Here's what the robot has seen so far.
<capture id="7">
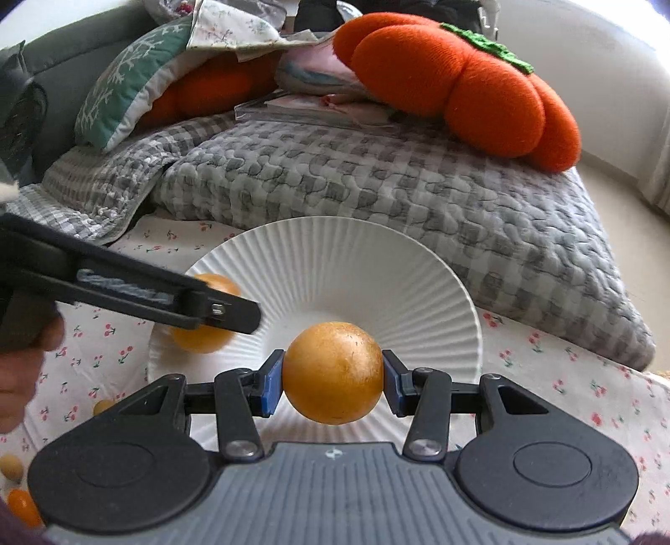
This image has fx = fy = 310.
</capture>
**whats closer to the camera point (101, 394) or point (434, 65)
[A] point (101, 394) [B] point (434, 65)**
A

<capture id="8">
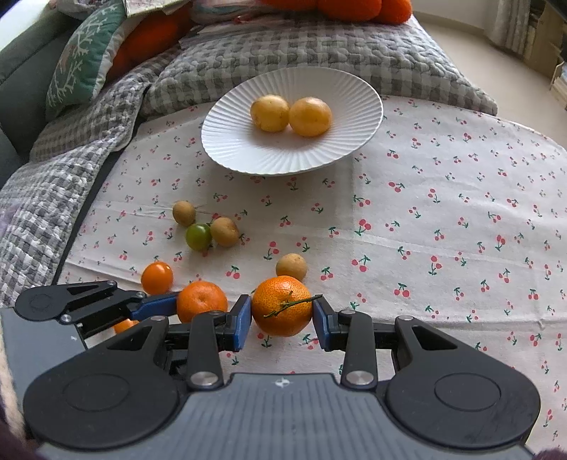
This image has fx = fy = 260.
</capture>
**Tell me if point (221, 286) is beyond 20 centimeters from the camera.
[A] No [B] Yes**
B

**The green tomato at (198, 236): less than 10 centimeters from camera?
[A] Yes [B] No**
B

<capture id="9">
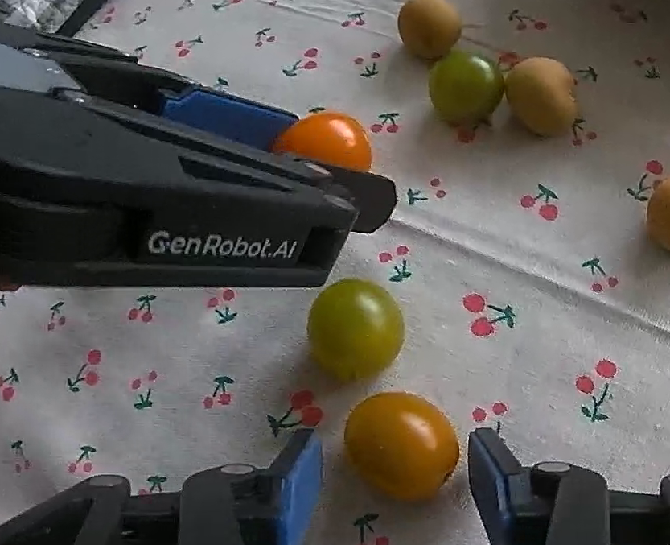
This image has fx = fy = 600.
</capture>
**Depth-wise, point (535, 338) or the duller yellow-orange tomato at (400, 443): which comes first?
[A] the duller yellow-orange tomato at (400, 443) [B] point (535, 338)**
A

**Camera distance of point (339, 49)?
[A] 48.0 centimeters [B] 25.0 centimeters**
B

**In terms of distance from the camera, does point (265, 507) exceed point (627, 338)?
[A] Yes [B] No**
B

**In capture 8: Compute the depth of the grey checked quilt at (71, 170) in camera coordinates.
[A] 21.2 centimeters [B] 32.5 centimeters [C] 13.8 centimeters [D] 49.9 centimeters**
B

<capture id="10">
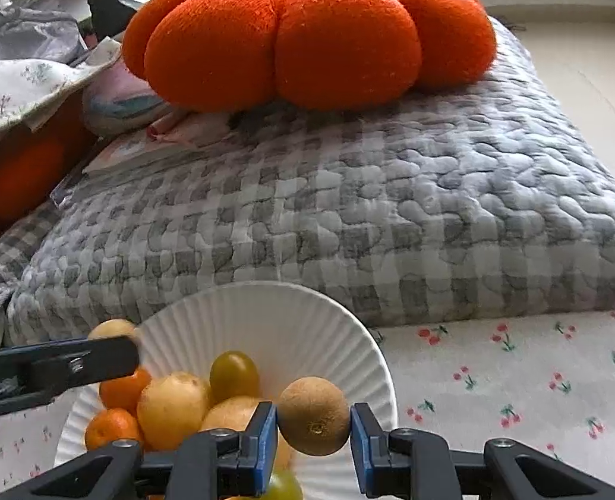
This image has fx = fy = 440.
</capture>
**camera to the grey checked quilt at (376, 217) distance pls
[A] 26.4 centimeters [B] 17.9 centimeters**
A

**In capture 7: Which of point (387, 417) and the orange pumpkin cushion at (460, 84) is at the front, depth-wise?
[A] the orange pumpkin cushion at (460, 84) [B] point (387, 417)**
B

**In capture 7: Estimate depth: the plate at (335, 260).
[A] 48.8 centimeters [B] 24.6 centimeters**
B

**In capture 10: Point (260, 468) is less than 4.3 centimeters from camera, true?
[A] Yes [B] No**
B

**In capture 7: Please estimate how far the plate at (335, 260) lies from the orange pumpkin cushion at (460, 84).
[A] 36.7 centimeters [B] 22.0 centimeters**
B

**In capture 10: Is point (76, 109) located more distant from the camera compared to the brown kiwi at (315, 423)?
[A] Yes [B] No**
A

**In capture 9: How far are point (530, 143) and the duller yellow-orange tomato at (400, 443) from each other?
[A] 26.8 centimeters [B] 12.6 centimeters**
B

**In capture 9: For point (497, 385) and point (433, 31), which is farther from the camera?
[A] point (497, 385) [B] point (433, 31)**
B

